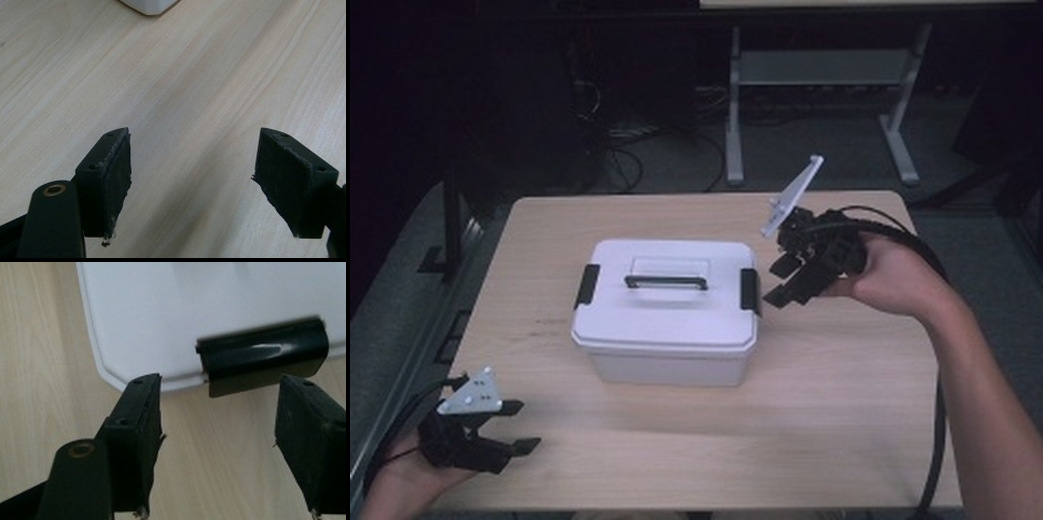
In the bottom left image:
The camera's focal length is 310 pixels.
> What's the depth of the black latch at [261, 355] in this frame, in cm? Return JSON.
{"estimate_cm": 16.3}
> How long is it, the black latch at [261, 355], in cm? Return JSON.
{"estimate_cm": 6.8}
